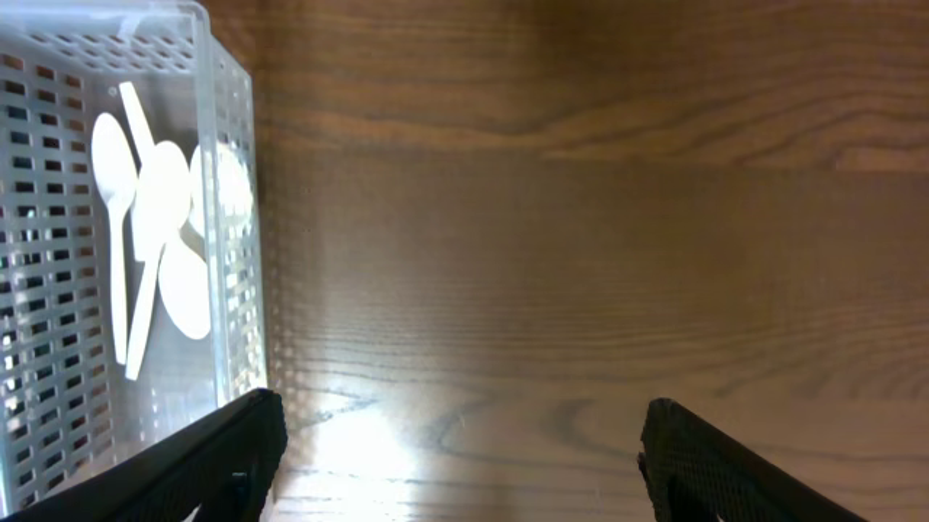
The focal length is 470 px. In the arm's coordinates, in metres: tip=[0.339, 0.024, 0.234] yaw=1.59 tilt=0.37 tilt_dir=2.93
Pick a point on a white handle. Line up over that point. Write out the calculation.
White handle: pixel (150, 274)
Spot straight below the gripper: (432, 283)
Offset right in the image ~ -0.191 m
Offset up in the image ~ 0.009 m
Image right, in the arm's axes = (cos(yaw), sin(yaw)) = (cos(1.59), sin(1.59)) = (-0.019, 1.000)
Image up, in the arm's axes = (-sin(yaw), cos(yaw)) = (-1.000, -0.019)
Move = offset right * image right + offset up * image up = -0.191 * (-0.019, 1.000) + 0.009 * (-1.000, -0.019) = (-0.005, -0.191) m
Goal = tip + move = (0.339, 0.024) + (-0.005, -0.191) = (0.334, -0.167) m
Length of the move = sqrt((-0.005)**2 + (-0.191)**2) = 0.191 m
Lined up before moving (within 0.02 m)? 0.191 >= 0.02, so no
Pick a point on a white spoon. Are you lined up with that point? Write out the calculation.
White spoon: pixel (163, 195)
Spot straight below the gripper: (432, 283)
Offset right in the image ~ -0.177 m
Offset up in the image ~ 0.062 m
Image right, in the arm's axes = (cos(yaw), sin(yaw)) = (cos(1.59), sin(1.59)) = (-0.019, 1.000)
Image up, in the arm's axes = (-sin(yaw), cos(yaw)) = (-1.000, -0.019)
Move = offset right * image right + offset up * image up = -0.177 * (-0.019, 1.000) + 0.062 * (-1.000, -0.019) = (-0.059, -0.178) m
Goal = tip + move = (0.339, 0.024) + (-0.059, -0.178) = (0.280, -0.154) m
Length of the move = sqrt((-0.059)**2 + (-0.178)**2) = 0.188 m
Lined up (within 0.02 m)? 0.188 >= 0.02, so no
